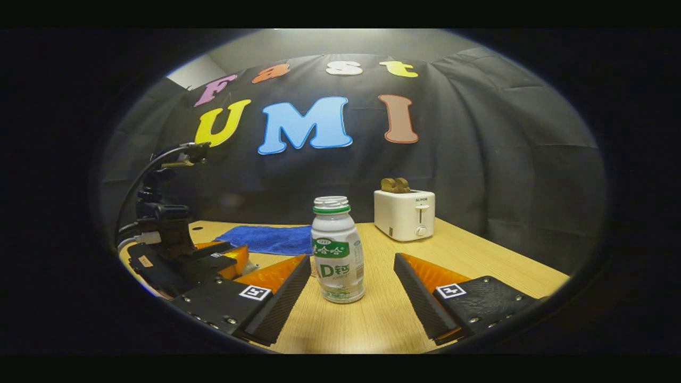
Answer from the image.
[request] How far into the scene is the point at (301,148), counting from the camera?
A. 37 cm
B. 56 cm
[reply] B
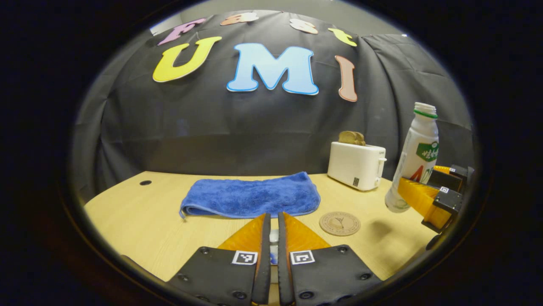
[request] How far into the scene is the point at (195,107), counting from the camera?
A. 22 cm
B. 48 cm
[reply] B
